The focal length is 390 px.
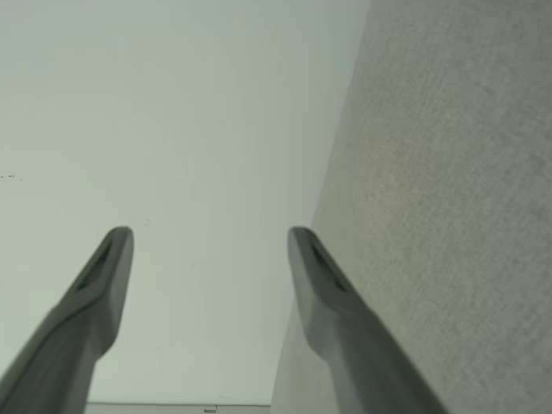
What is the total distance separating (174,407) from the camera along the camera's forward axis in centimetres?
109.1

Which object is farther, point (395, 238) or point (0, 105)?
point (0, 105)

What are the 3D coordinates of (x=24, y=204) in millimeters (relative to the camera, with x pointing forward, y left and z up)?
(671, 481, 7)

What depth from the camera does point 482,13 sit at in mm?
213

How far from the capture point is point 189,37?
54.8 centimetres

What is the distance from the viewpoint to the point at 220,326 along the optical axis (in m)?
0.908

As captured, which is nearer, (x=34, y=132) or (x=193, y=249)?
(x=34, y=132)

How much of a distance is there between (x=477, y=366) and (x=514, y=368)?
2.2cm

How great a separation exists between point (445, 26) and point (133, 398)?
1.170 m

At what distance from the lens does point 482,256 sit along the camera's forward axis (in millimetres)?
204

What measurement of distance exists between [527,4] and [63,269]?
83.9 cm

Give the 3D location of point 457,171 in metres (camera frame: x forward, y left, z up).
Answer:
(0.224, -0.094, 0.019)

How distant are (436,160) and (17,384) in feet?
0.769

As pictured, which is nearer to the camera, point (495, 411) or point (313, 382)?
point (495, 411)

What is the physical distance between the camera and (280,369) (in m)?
0.644

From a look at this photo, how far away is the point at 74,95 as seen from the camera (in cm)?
57.3

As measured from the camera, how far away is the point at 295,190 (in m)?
0.712

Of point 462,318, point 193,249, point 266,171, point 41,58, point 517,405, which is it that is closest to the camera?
point 517,405

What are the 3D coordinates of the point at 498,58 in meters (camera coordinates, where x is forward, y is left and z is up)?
(0.201, -0.103, 0.070)

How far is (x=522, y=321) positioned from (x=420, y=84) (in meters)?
0.152

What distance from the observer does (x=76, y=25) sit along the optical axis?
0.520 metres

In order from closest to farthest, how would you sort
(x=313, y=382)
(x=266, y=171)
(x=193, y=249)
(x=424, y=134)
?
(x=424, y=134)
(x=313, y=382)
(x=266, y=171)
(x=193, y=249)

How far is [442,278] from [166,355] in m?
0.888
